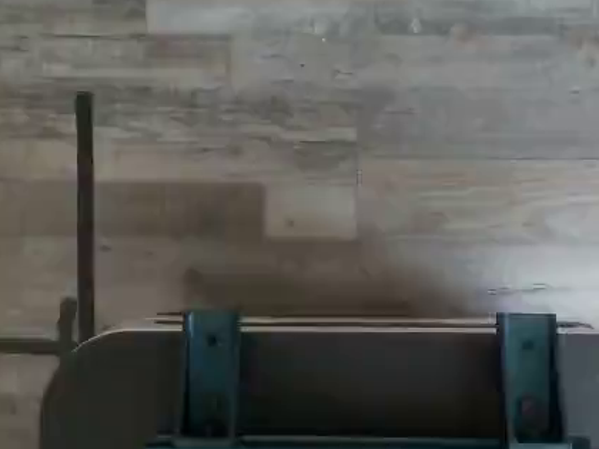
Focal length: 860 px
The depth of the point at 498,290 exceeds that of the point at 499,425 by 332mm.
The depth at the point at 404,22 is 986mm.
The estimated depth of the point at 579,17 from the camera is 980mm.
The camera is separated from the point at 454,211 by 987mm.
The z-distance from the camera to the point at 596,379 is 646mm.
Judging by eye, the point at 411,415 is 651mm from the camera.
